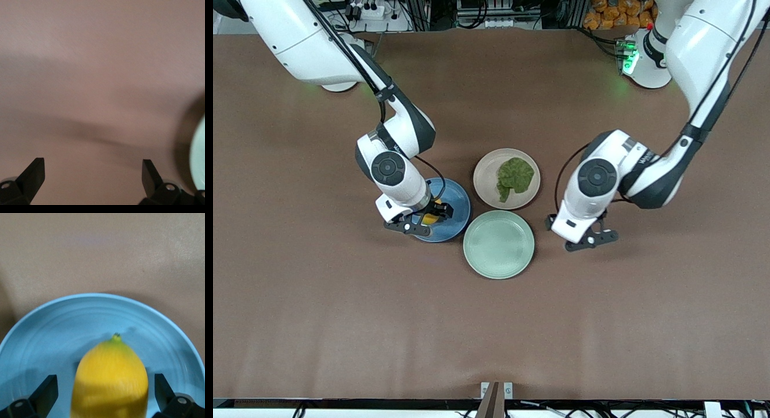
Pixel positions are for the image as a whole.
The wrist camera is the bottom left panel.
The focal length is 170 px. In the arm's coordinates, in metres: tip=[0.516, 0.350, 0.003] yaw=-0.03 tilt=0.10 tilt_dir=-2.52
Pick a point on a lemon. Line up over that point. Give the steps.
Lemon: at (110, 380)
Going straight down, the gripper lands at: (106, 376)
Error right in the picture ≈ 0.009 m
Error up in the picture ≈ 0.021 m, ignoring height (the point only appears below the landing spot because of the viewpoint)
Picture right, in the arm's axes = (cos(yaw), sin(yaw)) = (cos(-0.03), sin(-0.03)) = (1.000, -0.030)
Picture up, in the arm's axes = (-sin(yaw), cos(yaw)) = (0.030, 1.000)
Move = error right · picture right + error up · picture up = 0.009 · (1.000, -0.030) + 0.021 · (0.030, 1.000) = (0.010, 0.021) m
Goal = tip + move = (0.516, 0.350) + (0.010, 0.021) = (0.526, 0.371) m
Distance to move = √(0.010² + 0.021²) = 0.023 m
Lined up to begin with (within 0.02 m)? 0.023 ≥ 0.02, so no
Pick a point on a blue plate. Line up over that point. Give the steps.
Blue plate: at (44, 341)
Going straight down, the gripper lands at: (106, 376)
Error right in the picture ≈ -0.062 m
Error up in the picture ≈ 0.033 m
Picture right, in the arm's axes = (cos(yaw), sin(yaw)) = (cos(-0.03), sin(-0.03)) = (1.000, -0.030)
Picture up, in the arm's axes = (-sin(yaw), cos(yaw)) = (0.030, 1.000)
Move = error right · picture right + error up · picture up = -0.062 · (1.000, -0.030) + 0.033 · (0.030, 1.000) = (-0.061, 0.035) m
Goal = tip + move = (0.516, 0.350) + (-0.061, 0.035) = (0.455, 0.385) m
Distance to move = √((-0.061)² + 0.035²) = 0.070 m
Lined up to begin with (within 0.02 m)? 0.070 ≥ 0.02, so no
